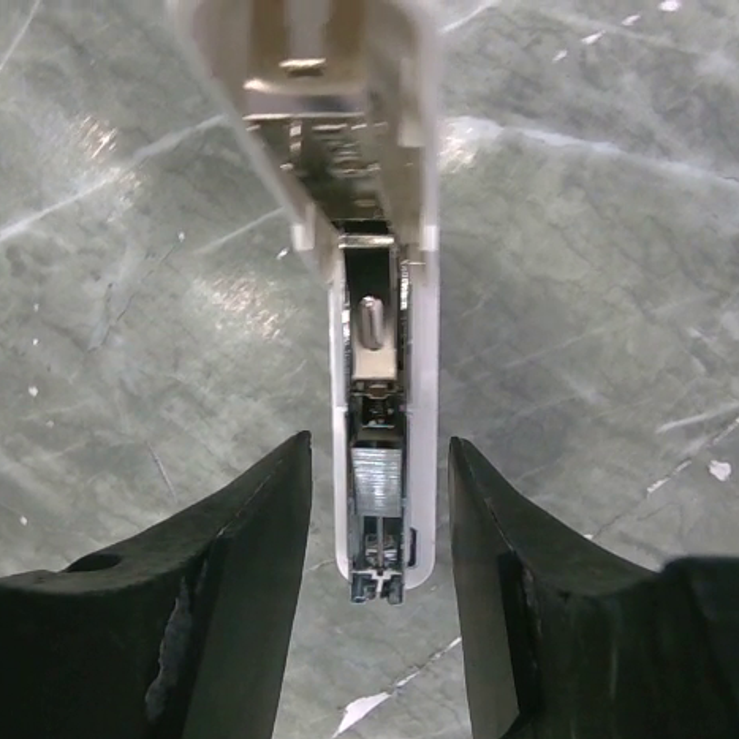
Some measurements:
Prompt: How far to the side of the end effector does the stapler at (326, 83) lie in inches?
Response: 0.1 left

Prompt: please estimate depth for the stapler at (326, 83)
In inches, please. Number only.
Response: 2.7

